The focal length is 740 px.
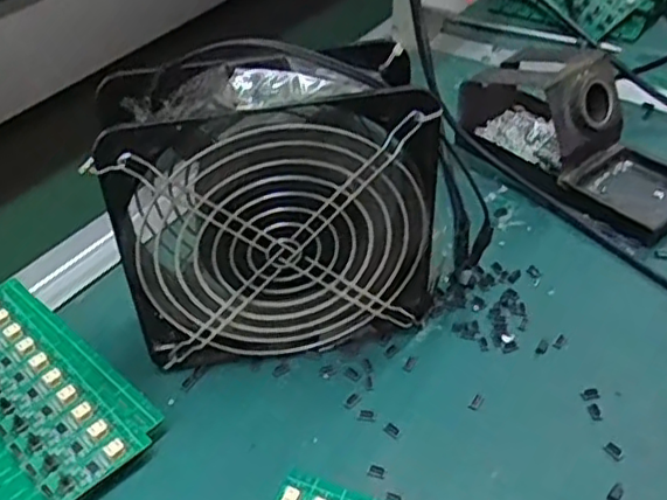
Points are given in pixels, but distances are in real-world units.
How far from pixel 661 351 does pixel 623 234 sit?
8.6 cm

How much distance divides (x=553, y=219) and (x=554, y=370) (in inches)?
4.85

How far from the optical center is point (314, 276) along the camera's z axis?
365mm

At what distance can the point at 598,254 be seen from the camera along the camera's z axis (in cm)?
45.0

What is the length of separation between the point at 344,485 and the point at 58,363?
6.25 inches

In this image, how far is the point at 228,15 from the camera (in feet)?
2.089

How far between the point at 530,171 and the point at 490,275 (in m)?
0.093

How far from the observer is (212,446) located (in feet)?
1.171

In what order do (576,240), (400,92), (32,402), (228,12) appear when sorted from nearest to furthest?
(400,92)
(32,402)
(576,240)
(228,12)

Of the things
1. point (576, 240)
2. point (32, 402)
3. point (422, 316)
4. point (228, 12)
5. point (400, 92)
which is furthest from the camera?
point (228, 12)

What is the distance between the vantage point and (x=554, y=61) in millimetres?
507

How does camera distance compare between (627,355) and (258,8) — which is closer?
(627,355)

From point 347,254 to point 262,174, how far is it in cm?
6.3

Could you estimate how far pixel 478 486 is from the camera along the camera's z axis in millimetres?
340

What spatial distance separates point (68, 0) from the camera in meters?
0.585

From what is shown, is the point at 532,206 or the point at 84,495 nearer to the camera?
the point at 84,495

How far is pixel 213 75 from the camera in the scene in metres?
0.335

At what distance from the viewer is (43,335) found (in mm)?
393

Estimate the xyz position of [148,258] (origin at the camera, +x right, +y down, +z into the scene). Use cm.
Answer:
(-8.5, 0.4, 34.1)

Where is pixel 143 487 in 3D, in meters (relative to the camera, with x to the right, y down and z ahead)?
(-0.088, 0.110, 0.341)

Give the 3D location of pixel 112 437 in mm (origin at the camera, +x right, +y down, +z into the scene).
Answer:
(-104, 88, 346)

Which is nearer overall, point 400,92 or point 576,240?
point 400,92

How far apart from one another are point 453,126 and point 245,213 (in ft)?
0.736
